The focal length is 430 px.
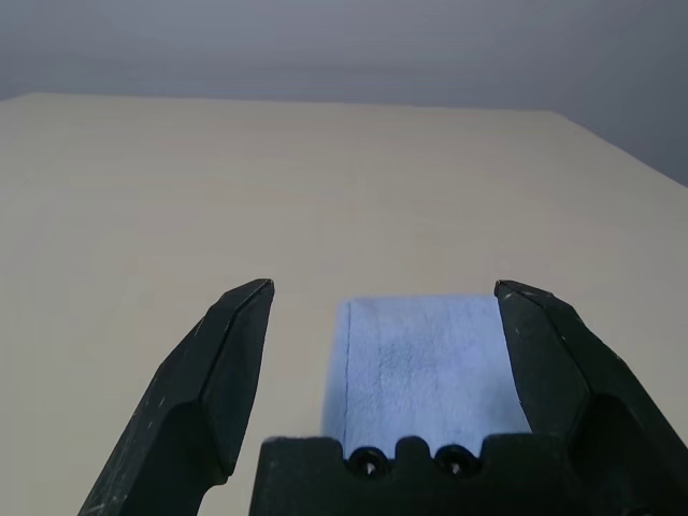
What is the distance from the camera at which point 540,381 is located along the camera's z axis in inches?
3.79

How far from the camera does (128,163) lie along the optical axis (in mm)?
543

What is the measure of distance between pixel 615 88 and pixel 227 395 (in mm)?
958

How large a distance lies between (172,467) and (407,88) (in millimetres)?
809

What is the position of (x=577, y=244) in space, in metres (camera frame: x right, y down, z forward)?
(0.226, -0.013, 0.397)

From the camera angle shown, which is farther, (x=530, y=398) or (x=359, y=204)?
(x=359, y=204)

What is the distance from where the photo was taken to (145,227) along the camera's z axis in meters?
0.391

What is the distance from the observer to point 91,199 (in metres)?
0.444

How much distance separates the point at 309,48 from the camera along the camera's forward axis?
75.2 centimetres

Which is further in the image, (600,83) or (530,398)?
(600,83)

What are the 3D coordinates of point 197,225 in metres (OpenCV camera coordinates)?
(-0.133, -0.031, 0.398)

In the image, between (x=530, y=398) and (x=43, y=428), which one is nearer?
(x=530, y=398)

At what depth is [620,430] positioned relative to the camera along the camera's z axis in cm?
7.5

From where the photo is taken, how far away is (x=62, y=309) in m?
0.276

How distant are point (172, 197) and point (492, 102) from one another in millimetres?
625

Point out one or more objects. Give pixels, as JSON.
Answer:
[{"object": "light blue folded cloth", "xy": [424, 360]}]

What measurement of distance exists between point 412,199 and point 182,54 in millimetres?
557

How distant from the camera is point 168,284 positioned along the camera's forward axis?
1.010 ft
